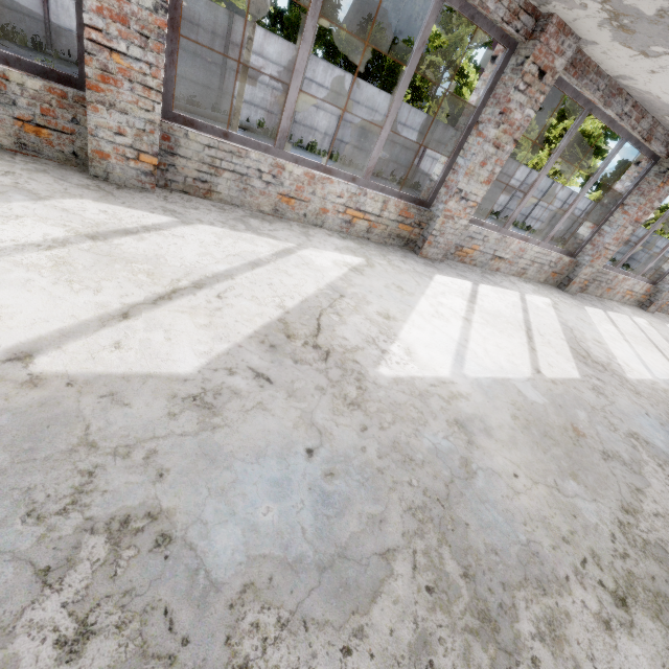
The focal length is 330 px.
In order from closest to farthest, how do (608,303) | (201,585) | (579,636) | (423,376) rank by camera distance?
1. (201,585)
2. (579,636)
3. (423,376)
4. (608,303)

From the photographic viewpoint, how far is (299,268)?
3.63 m

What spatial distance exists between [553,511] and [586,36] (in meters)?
5.38

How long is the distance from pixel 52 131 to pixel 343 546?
444 centimetres

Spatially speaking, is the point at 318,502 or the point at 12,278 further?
the point at 12,278

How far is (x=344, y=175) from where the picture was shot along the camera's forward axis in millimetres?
4629

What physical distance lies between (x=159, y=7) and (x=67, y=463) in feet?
11.9

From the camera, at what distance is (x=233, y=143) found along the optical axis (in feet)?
12.8

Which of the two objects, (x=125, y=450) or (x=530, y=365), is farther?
(x=530, y=365)

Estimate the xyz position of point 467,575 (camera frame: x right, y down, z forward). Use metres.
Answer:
(0.66, 1.20, 1.67)

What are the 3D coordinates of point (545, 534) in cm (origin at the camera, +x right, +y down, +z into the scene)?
(129, 123, 205)

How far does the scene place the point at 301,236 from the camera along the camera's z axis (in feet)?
14.3

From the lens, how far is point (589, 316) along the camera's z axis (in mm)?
6859

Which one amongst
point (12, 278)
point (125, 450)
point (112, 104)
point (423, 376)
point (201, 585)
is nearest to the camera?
point (201, 585)

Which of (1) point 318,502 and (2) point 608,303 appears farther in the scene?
(2) point 608,303

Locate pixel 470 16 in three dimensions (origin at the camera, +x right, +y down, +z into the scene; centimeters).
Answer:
(159, -371, 390)

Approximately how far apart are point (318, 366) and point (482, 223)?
5.04m

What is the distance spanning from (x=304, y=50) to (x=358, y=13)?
3820 inches

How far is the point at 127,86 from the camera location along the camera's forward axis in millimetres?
3098

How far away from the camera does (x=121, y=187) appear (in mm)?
3549

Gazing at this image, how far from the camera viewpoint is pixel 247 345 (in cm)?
237

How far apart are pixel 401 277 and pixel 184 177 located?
2953 mm

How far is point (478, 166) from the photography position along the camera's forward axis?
4.88 meters
